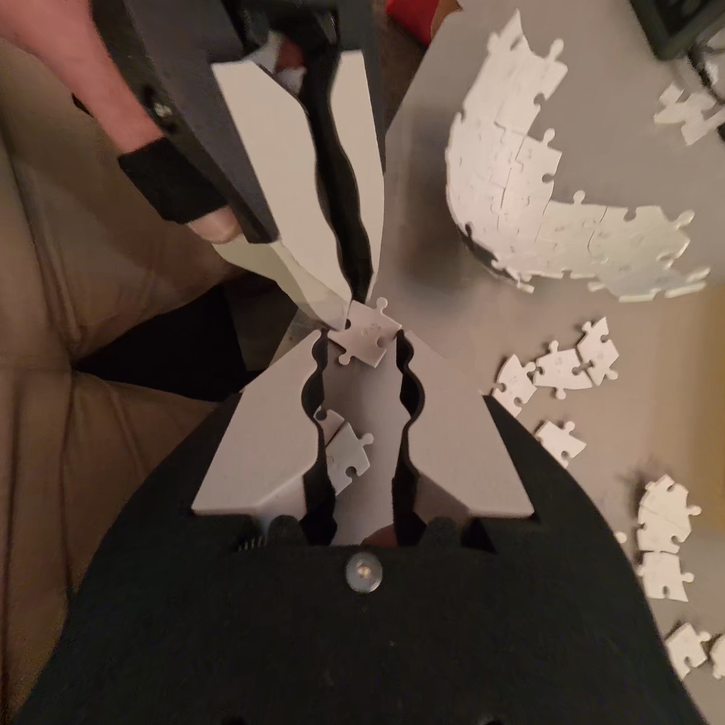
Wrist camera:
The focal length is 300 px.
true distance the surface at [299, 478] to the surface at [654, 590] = 24.5 cm
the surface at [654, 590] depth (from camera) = 18.1 cm
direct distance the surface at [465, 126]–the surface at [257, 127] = 11.3 cm
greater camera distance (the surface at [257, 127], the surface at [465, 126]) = the surface at [465, 126]
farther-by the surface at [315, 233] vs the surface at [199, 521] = 4.6 cm
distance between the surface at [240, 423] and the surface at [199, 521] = 2.6 cm
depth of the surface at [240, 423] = 8.2 cm
